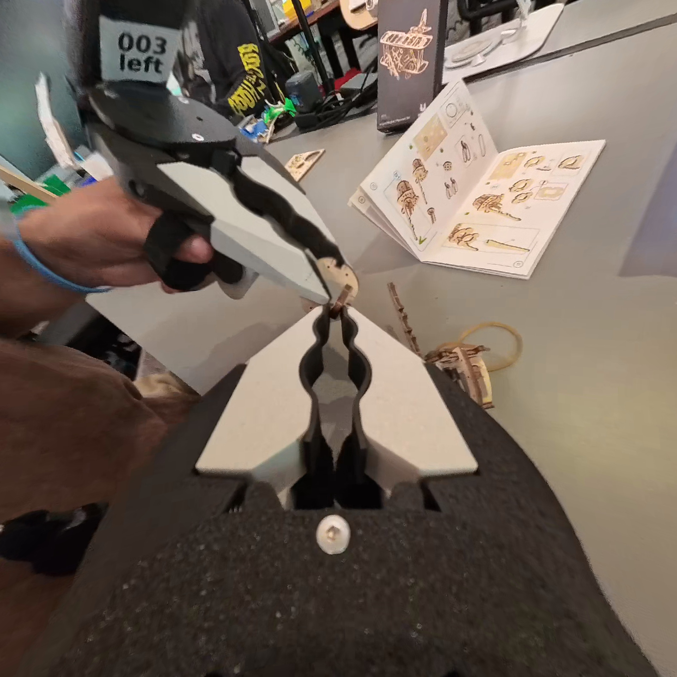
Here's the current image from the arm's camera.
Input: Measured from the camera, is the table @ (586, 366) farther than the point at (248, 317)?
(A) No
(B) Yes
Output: (A) No
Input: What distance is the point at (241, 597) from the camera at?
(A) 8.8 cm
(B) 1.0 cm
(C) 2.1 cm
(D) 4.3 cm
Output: (D) 4.3 cm
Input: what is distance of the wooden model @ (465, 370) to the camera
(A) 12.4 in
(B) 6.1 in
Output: (B) 6.1 in
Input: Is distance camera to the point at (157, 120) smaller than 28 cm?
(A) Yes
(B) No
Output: (A) Yes
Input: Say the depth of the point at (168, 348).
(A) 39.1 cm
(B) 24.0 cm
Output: (A) 39.1 cm
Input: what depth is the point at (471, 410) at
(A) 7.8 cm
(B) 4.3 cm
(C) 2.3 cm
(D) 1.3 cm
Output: (A) 7.8 cm
